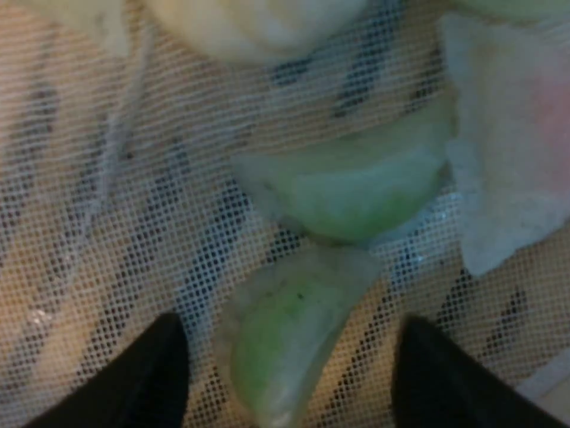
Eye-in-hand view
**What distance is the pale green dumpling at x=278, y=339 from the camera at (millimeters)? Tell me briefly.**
Roughly 106 mm from the viewpoint.

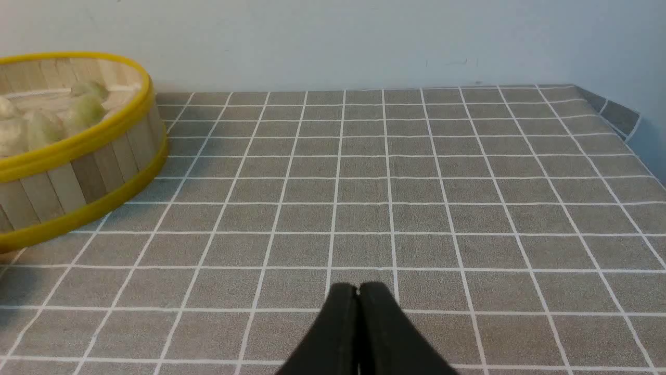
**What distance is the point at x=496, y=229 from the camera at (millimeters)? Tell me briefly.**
Roughly 367 mm from the viewpoint.

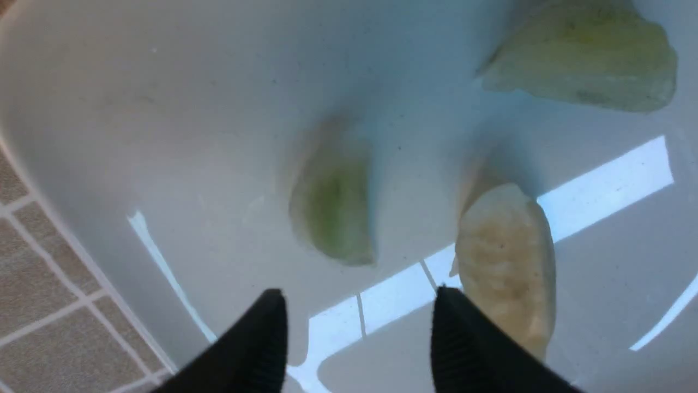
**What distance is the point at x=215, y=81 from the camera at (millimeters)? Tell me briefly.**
Roughly 135 mm from the viewpoint.

